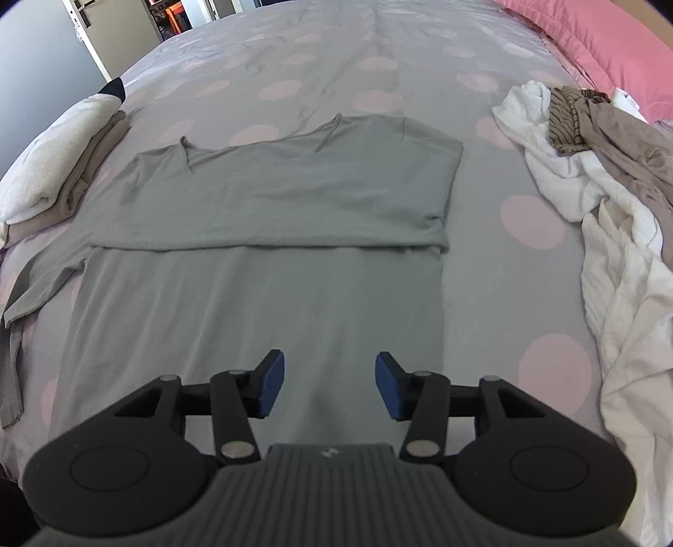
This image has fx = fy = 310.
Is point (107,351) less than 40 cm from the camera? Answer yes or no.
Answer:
yes
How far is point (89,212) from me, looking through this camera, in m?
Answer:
about 0.374 m
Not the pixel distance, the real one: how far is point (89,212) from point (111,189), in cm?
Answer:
about 5.1 cm
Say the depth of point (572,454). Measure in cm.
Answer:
about 4.4 cm
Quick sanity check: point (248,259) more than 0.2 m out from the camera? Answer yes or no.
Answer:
yes
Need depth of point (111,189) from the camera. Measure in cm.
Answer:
about 38.5 cm
